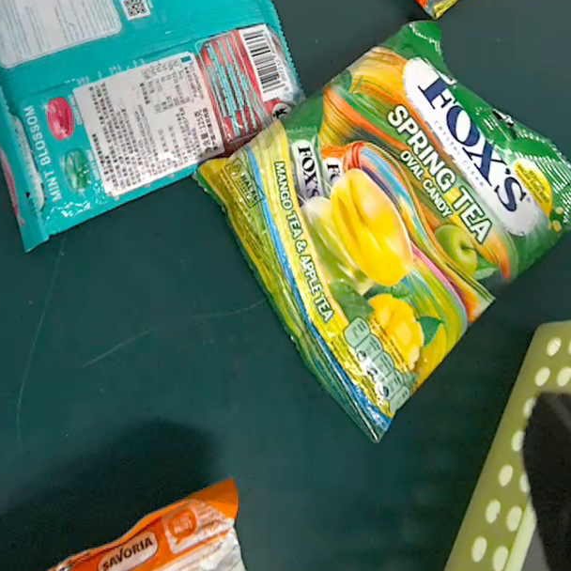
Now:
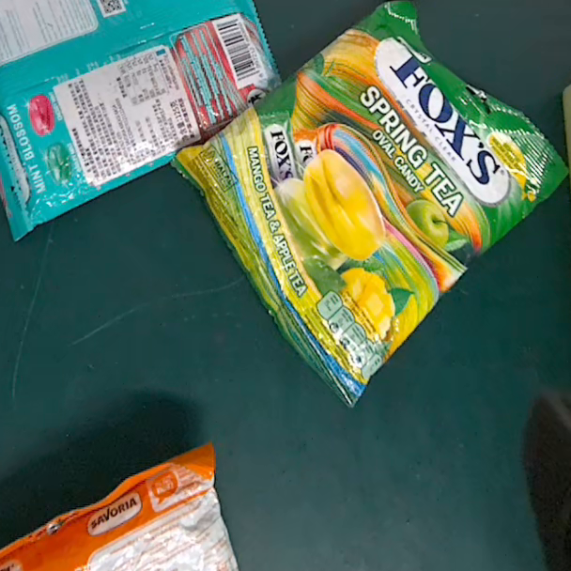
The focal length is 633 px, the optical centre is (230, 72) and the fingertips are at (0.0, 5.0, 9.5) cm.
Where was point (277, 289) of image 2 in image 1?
[301, 313]
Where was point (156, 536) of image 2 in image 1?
out of view
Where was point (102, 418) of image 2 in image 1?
[112, 449]
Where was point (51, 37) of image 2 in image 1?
[72, 37]
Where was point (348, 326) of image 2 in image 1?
[376, 355]
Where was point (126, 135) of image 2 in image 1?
[147, 144]
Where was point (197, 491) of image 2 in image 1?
[218, 531]
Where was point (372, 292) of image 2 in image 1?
[400, 320]
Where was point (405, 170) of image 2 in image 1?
[433, 193]
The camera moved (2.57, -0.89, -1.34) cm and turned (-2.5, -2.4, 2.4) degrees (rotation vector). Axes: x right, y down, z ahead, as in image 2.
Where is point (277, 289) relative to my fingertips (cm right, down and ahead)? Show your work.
In image 1: (301, 313)
Lens distortion: small
Without the rotation = (301, 313) rotated by (2.5, 2.4, -2.4) degrees = (336, 280)
Parallax in x = 336 - 277 = 59 px
Pixels from centre = 336 - 230 = 106 px
Depth = (focal length * move right - pixels from centre * move ahead) / parallax = (633 * 2.57 - 106 * (-1.34)) / 59 = (1626.81 - (-142.04)) / 59 = 1768.85 / 59 = 30.0 cm
Right of the camera ~ 2.2 cm
Down from the camera ~ 9.6 cm
Offset = (right, down, depth) - fingertips = (2.2, 9.6, 30.0) - (0.0, 5.0, 9.5) = (2.2, 4.6, 20.5) cm
Between the fingers? no
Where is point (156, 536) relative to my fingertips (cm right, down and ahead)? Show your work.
In image 1: out of view, so can't triangulate
Depth by eye ~ 24.5 cm
Right of the camera ~ -2.9 cm
Down from the camera ~ 16.9 cm
Offset = (right, down, depth) - fingertips = (-2.9, 16.9, 24.5) - (0.0, 5.0, 9.5) = (-2.9, 11.9, 15.0) cm
Between the fingers? no
